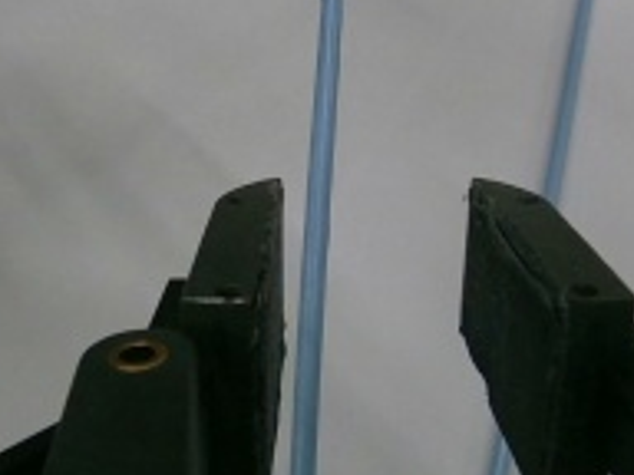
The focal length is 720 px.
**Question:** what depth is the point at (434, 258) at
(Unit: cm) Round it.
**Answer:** ~20 centimeters

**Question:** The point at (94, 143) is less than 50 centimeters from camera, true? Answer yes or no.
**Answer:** yes

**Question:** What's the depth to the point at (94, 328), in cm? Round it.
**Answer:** ~20 centimeters

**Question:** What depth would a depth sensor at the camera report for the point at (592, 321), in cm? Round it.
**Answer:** ~7 centimeters

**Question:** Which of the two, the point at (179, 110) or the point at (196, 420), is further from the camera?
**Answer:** the point at (179, 110)

